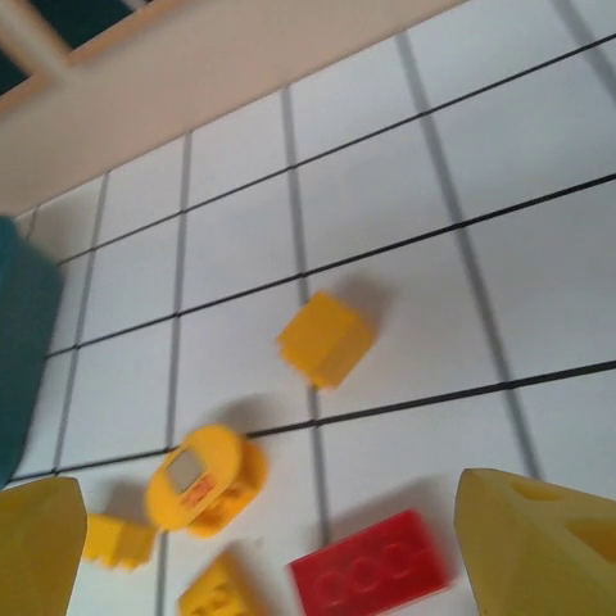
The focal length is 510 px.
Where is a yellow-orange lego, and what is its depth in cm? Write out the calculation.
Position in the image: (326, 339)
Edges: (299, 370), (352, 309)
Apparent span = √((352 - 299)² + (370 - 309)²) = 81 px
Real span ≈ 4.2 cm
Distance from the camera = focal length × real span / apparent span = 510 × 4.2 / 81 = 26.4 cm
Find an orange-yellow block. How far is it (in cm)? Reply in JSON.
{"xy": [221, 590], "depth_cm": 24.1}
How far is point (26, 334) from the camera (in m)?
0.398
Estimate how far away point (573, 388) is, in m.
0.229
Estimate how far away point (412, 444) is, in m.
0.251
